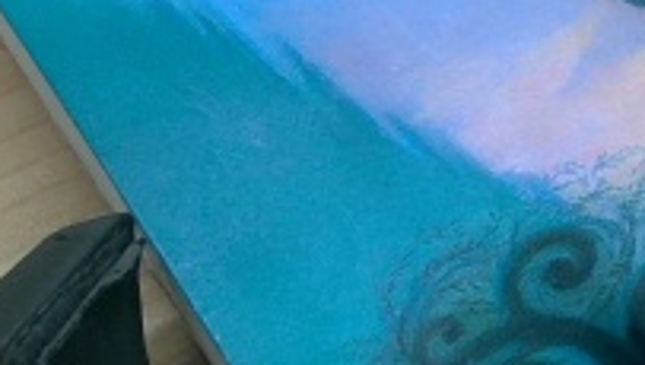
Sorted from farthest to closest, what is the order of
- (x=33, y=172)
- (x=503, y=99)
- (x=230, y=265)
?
1. (x=33, y=172)
2. (x=503, y=99)
3. (x=230, y=265)

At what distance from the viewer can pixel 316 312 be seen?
0.087 metres

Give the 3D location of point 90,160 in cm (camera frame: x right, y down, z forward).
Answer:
(-3.2, -0.3, 9.4)

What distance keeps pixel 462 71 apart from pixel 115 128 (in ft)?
0.176

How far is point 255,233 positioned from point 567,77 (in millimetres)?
60

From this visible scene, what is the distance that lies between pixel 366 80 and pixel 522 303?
0.130 ft

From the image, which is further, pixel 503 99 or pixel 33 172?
pixel 33 172

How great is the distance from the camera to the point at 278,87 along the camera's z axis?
0.101 metres

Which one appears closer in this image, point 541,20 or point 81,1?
point 81,1

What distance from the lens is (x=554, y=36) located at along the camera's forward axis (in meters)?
0.120

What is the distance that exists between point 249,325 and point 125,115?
34 millimetres

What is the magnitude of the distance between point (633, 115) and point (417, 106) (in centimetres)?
3.7

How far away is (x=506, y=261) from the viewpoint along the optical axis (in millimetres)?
94

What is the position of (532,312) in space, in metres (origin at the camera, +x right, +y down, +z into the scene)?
(0.028, 0.017, 0.091)

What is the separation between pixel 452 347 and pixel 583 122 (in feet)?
0.147

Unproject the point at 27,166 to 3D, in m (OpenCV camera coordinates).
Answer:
(-0.057, -0.003, 0.133)

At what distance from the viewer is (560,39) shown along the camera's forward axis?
120 millimetres

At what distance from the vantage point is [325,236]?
92mm

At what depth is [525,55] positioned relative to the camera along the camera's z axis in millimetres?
116

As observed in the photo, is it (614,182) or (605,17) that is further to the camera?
(605,17)

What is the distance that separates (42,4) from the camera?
10.0 centimetres

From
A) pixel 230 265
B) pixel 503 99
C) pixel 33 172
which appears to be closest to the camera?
pixel 230 265

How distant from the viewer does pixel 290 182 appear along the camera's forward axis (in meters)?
0.095
